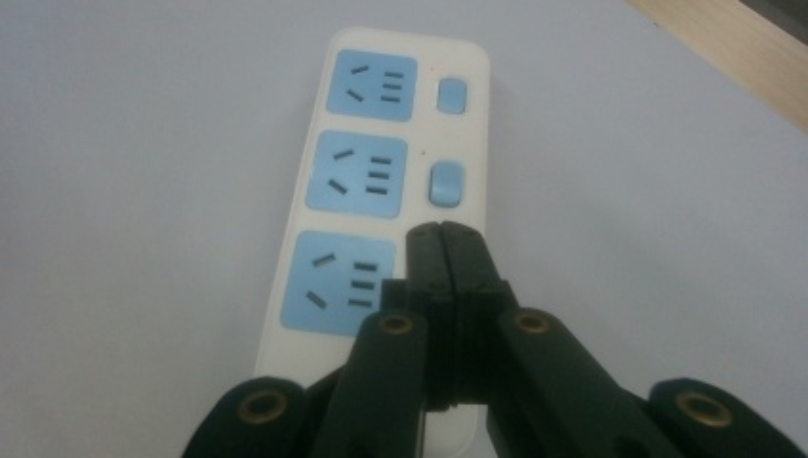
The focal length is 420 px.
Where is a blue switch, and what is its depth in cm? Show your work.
Position in the image: (443, 186)
Edge pixels: (431, 184), (462, 184)
Size in the image = 462 - 431 = 31 px
Physical size ≈ 1.2 cm
Depth = focal length · physical size / size in the image = 420 · 1.2 / 31 = 16.3 cm
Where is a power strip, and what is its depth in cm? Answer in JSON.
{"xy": [370, 124], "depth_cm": 16.5}
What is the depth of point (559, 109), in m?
0.213
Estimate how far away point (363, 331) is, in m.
0.072
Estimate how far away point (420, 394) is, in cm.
5.7
